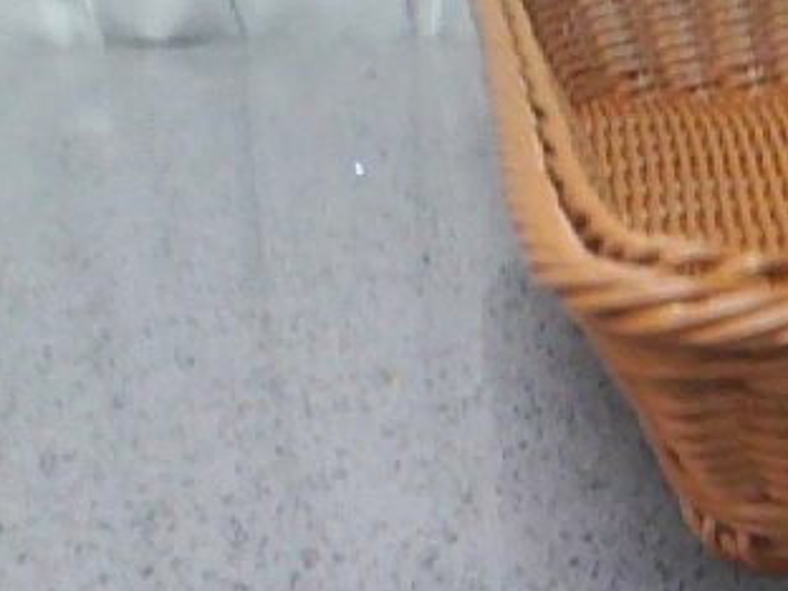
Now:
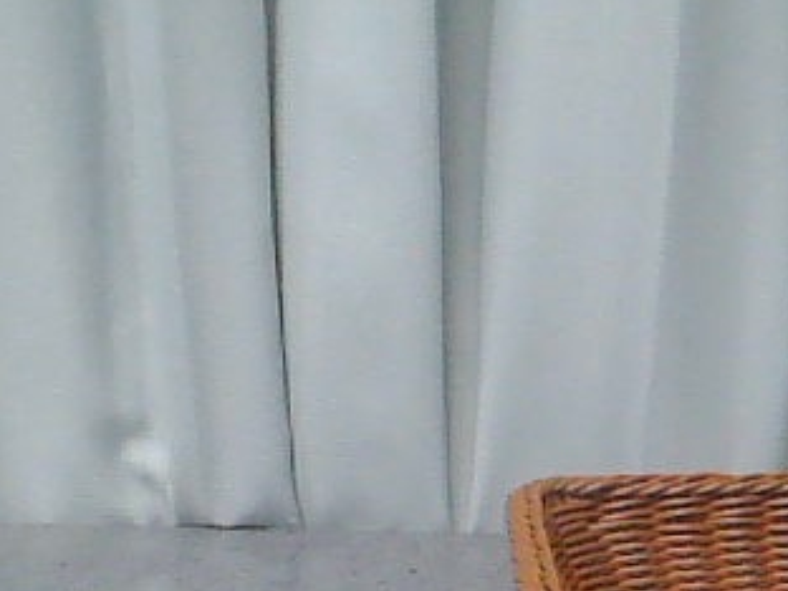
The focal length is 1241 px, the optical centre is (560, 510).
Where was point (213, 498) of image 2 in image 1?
[139, 6]
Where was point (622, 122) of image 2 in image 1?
out of view
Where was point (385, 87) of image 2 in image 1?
out of view
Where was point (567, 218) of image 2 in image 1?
out of view
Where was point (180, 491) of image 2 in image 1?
out of view
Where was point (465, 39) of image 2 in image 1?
out of view
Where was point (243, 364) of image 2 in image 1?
out of view
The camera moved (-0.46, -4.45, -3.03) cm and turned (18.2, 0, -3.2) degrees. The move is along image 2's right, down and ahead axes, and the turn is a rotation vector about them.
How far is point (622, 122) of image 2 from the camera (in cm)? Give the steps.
In image 1: out of view, so can't triangulate
Depth ≈ 60.8 cm
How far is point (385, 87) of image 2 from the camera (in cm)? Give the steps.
In image 1: out of view, so can't triangulate
Depth ≈ 59.3 cm
